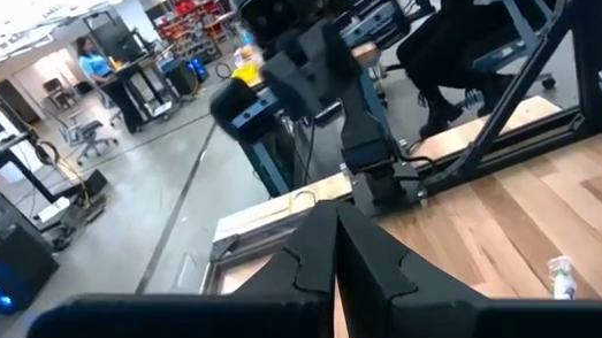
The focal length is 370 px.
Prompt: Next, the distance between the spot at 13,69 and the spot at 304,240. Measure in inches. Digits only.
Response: 238.3

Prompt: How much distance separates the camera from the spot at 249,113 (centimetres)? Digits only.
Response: 34.0

